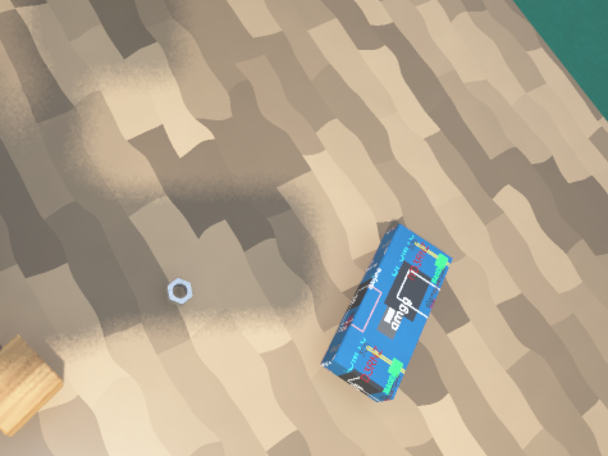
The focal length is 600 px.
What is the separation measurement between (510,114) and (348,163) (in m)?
0.180

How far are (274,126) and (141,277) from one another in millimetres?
167

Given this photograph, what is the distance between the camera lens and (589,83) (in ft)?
6.814

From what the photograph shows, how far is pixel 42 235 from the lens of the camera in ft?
1.289

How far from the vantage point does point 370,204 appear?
0.494 m

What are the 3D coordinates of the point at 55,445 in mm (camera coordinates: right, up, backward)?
(-150, -132, -355)

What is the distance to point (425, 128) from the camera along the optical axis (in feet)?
1.775

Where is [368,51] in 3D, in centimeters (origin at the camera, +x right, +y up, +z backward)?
(5.7, 15.9, -54.9)

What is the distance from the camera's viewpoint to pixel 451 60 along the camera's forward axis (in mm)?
580

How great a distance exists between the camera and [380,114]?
52.9 centimetres

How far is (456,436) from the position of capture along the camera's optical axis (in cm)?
45.2

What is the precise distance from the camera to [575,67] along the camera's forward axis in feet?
6.835
